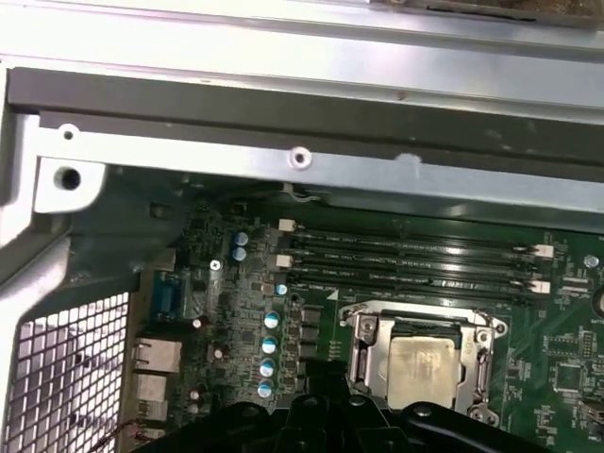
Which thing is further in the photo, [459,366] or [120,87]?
[459,366]

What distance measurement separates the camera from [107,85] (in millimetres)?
80

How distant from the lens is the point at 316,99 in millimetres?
79

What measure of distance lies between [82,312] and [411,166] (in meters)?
0.14

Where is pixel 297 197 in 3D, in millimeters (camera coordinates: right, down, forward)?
(-1, -18, 210)

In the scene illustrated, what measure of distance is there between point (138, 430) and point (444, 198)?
8.51 inches

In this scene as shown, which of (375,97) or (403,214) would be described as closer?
(403,214)

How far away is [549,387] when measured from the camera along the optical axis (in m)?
0.23

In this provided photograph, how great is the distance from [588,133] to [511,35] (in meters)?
0.23

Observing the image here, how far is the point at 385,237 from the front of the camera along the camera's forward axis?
0.23 m

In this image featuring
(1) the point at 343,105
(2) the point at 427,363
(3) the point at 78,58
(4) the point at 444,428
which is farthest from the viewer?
(3) the point at 78,58

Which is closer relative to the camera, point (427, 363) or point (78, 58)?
point (427, 363)

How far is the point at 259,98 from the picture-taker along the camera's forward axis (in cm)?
7.9

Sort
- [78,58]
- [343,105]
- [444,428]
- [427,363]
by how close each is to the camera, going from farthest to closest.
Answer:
[78,58] > [427,363] > [444,428] > [343,105]

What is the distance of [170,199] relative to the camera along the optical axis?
15.7 cm

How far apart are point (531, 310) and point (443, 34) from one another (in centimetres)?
19.0

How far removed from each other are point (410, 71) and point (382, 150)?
20.6 centimetres

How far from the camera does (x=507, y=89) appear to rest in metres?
0.25

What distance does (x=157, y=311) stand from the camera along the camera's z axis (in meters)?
0.22

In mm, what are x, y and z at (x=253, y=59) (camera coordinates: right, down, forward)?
(-32, -116, 254)

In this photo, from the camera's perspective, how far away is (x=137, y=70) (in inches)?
9.95

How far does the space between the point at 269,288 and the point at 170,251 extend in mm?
61

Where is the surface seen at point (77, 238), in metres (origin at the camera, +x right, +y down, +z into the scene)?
(-0.060, 0.002, 0.101)
